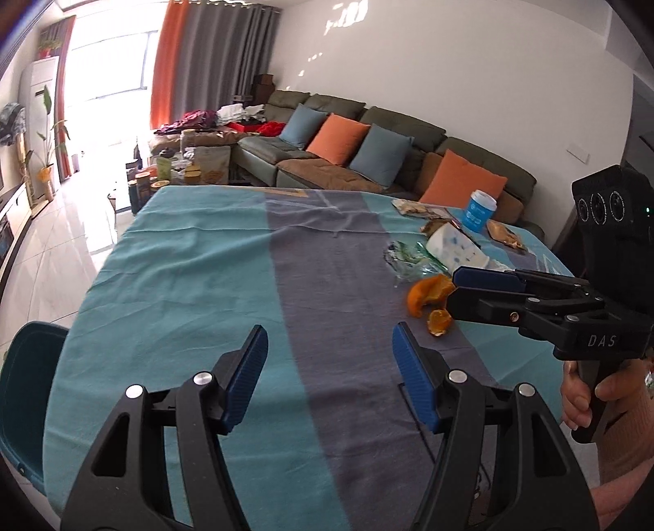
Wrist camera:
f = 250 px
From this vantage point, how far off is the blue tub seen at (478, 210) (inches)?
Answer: about 16.9 inches
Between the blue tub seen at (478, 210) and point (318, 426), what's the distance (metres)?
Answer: about 0.471 metres
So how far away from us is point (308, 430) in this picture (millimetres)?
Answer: about 128 millimetres
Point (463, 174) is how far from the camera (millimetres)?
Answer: about 1202 millimetres
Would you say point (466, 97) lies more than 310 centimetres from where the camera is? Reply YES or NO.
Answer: NO
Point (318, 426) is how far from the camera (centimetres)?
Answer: about 13.1 centimetres
